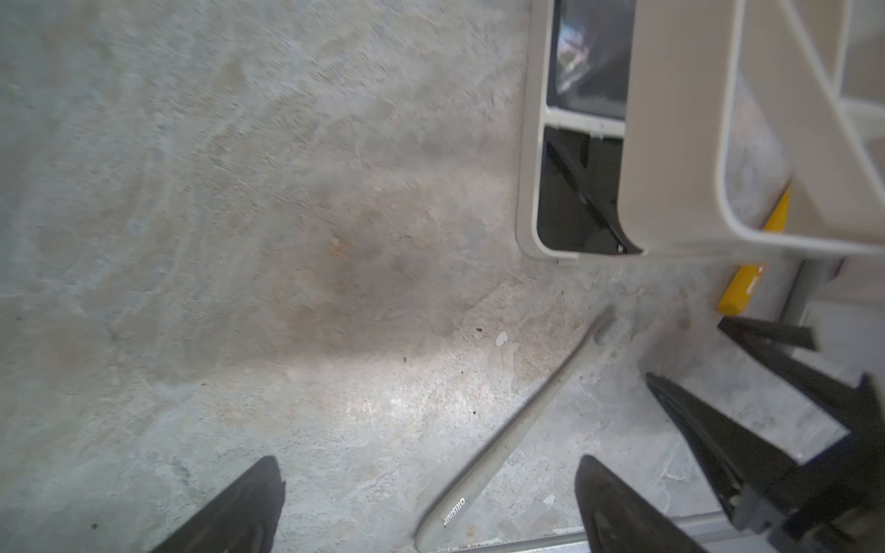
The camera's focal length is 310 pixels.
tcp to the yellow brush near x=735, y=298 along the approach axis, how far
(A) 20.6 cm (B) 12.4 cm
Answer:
(B) 12.4 cm
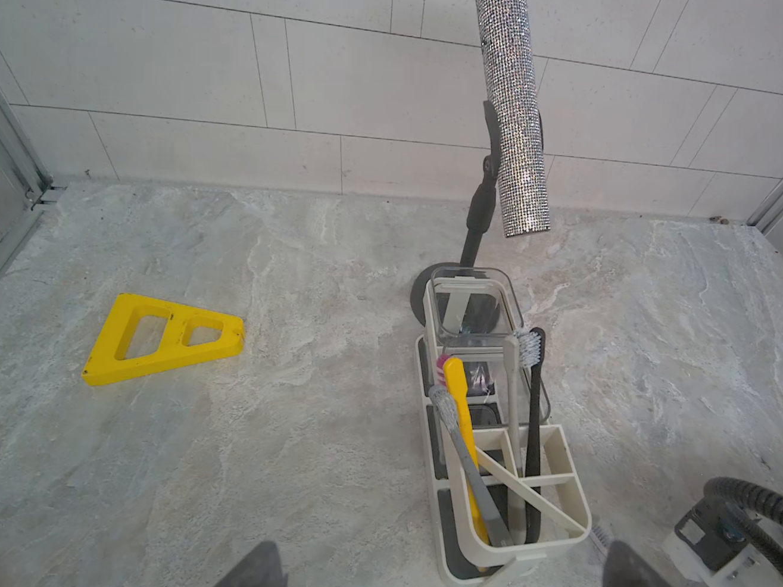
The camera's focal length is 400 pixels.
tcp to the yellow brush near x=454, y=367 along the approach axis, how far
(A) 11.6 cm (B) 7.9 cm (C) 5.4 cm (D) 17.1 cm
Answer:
(D) 17.1 cm
